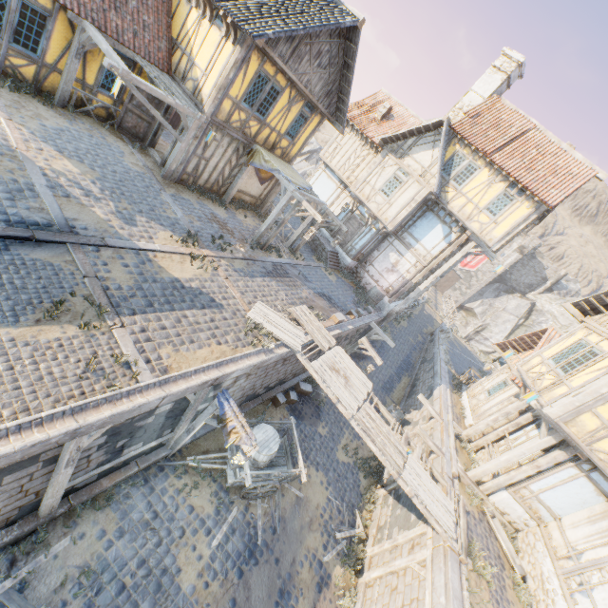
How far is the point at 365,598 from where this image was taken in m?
9.02

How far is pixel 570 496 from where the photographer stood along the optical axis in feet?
34.3

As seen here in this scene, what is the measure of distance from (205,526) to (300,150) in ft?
52.4

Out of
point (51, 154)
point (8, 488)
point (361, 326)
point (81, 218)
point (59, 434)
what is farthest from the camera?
point (361, 326)

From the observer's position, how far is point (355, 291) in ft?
62.7

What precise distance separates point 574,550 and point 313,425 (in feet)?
30.3

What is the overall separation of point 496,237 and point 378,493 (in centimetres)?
1390

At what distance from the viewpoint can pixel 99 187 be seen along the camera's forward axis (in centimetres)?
909

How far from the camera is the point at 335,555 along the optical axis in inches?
385

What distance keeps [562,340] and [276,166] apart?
13.7 m

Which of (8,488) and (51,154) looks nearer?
(8,488)

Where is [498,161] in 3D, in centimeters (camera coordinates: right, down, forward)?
(998, -730, 1562)

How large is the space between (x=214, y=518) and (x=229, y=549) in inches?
32.7

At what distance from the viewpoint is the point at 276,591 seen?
797 cm

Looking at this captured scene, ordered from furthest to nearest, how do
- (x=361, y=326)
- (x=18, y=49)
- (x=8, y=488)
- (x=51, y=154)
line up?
(x=361, y=326), (x=18, y=49), (x=51, y=154), (x=8, y=488)

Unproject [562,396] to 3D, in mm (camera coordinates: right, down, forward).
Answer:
(8269, 2959, 9711)

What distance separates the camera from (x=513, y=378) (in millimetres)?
14297

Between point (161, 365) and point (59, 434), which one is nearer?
point (59, 434)

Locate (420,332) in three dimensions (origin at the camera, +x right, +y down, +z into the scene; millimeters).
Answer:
(10928, 2632, 28547)

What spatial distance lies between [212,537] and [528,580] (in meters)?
10.0

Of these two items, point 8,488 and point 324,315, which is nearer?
point 8,488

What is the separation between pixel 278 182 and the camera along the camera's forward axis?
16359 mm

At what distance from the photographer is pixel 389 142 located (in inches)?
722
